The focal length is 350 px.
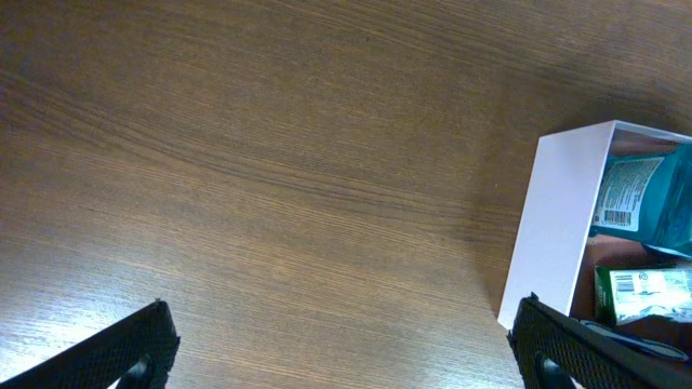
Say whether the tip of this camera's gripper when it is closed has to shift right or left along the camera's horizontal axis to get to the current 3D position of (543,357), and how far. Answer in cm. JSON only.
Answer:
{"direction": "right", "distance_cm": 4.7}

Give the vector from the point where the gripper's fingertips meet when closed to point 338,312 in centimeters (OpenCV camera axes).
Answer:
(-0.7, 8.2, 25.1)

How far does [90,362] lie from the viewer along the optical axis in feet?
0.213

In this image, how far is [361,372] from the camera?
349mm

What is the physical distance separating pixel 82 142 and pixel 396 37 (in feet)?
1.045

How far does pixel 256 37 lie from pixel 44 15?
0.653 ft

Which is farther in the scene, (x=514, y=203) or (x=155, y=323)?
(x=514, y=203)

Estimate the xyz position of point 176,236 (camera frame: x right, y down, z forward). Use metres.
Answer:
(-0.164, 0.039, 0.338)

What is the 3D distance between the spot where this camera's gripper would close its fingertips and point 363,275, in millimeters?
256

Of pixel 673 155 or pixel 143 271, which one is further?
pixel 143 271

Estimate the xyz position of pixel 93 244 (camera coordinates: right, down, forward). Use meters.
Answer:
(-0.244, 0.048, 0.335)

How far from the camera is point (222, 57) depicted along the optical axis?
336mm

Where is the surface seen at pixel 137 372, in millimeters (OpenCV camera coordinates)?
(-48, 41, 80)

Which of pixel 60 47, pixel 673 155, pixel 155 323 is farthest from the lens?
pixel 60 47

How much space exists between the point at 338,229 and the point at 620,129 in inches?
9.60

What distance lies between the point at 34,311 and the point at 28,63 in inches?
9.34

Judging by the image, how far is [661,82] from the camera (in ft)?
1.163

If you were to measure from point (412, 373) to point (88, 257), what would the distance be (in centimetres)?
33.7

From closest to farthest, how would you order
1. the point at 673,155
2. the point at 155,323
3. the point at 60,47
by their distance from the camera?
the point at 155,323
the point at 673,155
the point at 60,47

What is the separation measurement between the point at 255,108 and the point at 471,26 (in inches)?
8.97

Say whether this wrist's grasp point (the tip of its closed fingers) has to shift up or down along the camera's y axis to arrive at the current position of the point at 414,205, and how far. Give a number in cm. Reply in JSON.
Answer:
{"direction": "up", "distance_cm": 2.3}

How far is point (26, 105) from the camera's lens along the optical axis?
32.9cm

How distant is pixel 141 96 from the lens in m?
0.334

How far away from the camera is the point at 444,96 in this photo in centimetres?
34.6

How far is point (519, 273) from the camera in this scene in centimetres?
33.2

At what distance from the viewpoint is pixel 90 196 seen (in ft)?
1.095
